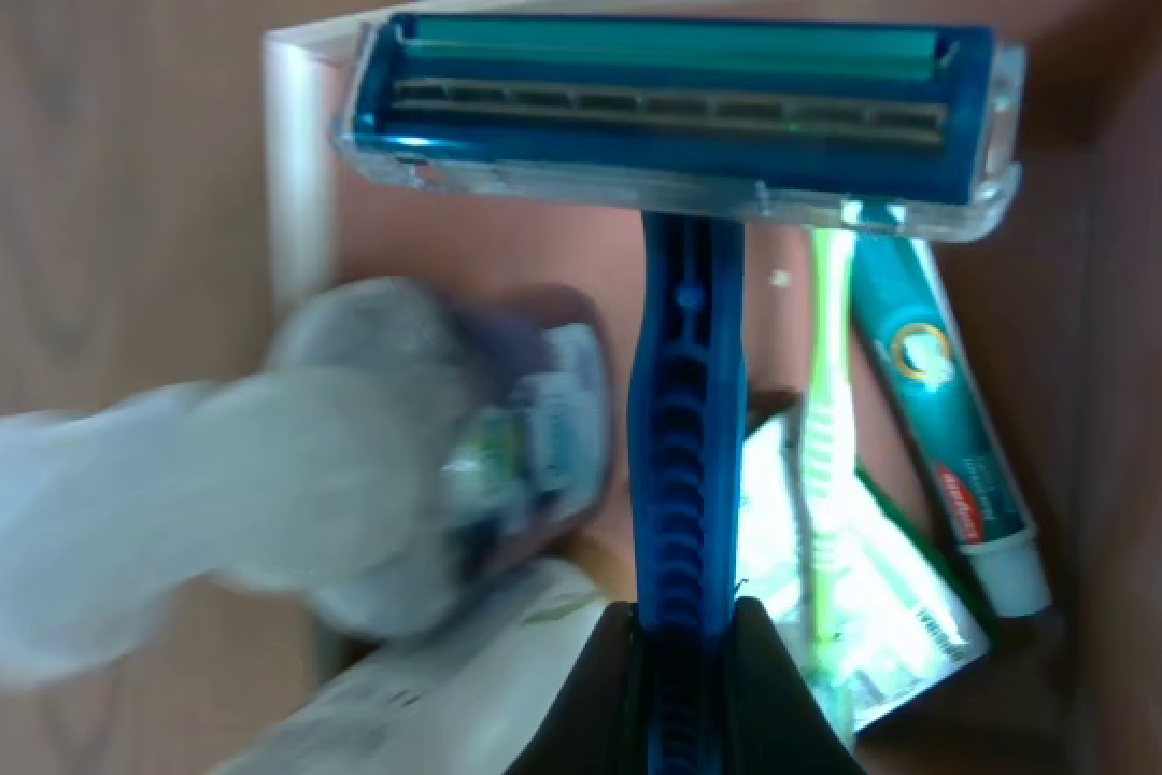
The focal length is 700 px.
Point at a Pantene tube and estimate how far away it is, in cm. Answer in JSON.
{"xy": [904, 319], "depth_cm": 19.2}
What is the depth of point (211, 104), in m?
0.283
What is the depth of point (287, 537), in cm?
12.4
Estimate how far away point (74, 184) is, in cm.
30.9
